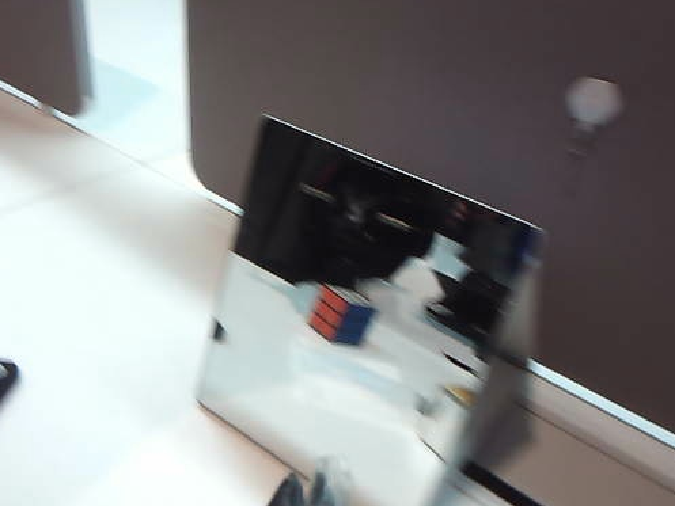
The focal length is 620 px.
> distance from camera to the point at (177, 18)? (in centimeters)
133.8
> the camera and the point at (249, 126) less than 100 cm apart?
Yes.
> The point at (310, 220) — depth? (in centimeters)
39.7
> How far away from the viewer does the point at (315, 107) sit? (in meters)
0.561
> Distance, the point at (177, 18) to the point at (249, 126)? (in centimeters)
84.4
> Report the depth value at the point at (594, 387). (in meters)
0.513
